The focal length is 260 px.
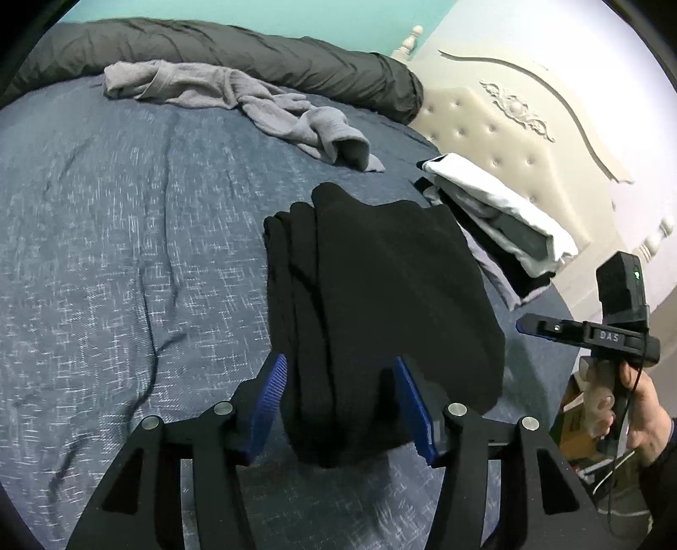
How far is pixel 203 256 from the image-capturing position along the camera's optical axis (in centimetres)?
20.8

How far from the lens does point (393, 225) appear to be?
0.223m

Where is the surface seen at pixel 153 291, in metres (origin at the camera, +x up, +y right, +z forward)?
(-0.003, -0.144, 0.165)

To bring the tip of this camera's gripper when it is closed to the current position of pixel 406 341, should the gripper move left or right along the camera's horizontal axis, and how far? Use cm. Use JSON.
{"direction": "right", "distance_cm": 4.1}

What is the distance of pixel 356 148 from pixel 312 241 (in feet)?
1.089

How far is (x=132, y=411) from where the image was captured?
113mm

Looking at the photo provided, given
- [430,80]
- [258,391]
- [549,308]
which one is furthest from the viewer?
[430,80]

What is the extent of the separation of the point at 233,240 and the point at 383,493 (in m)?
0.254

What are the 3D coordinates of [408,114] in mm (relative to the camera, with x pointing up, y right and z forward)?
(759, 304, 923)

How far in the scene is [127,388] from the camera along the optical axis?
120 millimetres

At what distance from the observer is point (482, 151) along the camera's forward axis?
778 mm

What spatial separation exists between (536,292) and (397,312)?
0.495m

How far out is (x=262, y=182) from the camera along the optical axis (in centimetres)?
31.0

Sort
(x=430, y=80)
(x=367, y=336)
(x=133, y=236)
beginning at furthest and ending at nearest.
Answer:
1. (x=430, y=80)
2. (x=133, y=236)
3. (x=367, y=336)

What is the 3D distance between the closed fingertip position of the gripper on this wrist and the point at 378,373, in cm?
2.4

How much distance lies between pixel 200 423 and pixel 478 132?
111.3cm

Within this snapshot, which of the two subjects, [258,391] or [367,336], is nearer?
[258,391]

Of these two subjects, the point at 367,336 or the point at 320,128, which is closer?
the point at 367,336

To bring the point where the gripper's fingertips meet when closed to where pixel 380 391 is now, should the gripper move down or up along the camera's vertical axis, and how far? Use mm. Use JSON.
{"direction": "down", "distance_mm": 20}

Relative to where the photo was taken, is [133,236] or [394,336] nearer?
[394,336]

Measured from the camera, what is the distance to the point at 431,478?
0.551 feet

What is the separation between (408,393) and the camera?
3.47 inches

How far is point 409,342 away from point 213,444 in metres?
0.126

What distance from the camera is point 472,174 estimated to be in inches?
18.14

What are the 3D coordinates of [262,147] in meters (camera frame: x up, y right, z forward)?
(0.234, -0.128, 0.374)

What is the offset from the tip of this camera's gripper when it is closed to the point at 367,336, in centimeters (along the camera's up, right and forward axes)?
(0.7, 1.6, 1.6)

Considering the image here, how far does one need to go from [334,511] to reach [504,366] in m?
0.294
